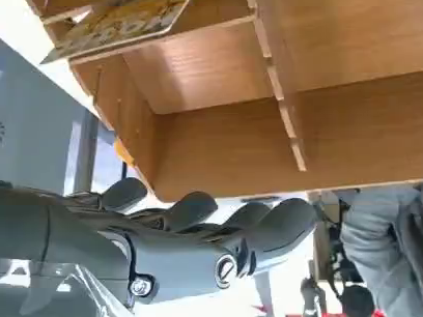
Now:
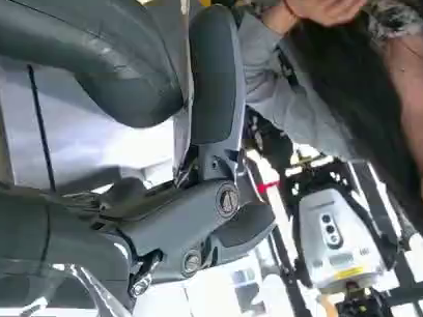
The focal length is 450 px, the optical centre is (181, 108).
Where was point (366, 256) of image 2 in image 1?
out of view
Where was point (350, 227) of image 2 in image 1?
out of view
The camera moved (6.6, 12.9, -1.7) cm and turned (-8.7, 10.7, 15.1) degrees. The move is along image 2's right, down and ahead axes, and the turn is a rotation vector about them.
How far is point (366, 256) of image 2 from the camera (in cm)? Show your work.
Same point in image 1: out of view, so can't triangulate
Depth by eye: about 171.5 cm
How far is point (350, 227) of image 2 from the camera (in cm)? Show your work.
Same point in image 1: out of view, so can't triangulate
Depth by eye: about 174.4 cm
